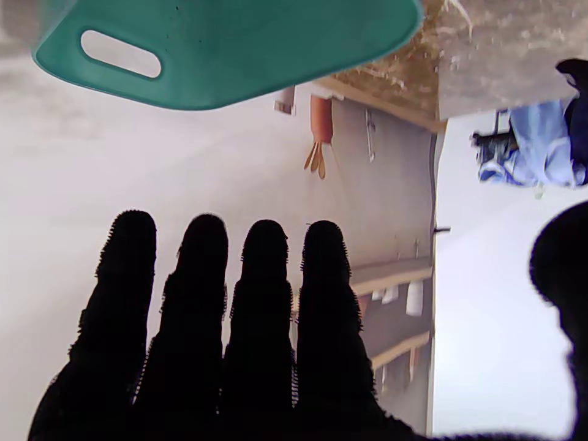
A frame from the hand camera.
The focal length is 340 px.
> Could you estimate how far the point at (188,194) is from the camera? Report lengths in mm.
About 515 millimetres
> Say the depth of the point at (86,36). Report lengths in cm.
About 40.4 centimetres
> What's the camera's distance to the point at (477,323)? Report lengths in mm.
About 1220 millimetres
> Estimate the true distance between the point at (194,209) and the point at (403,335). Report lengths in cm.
About 76.1 centimetres
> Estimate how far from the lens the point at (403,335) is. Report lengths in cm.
About 100.8 centimetres
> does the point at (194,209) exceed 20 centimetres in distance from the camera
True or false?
True
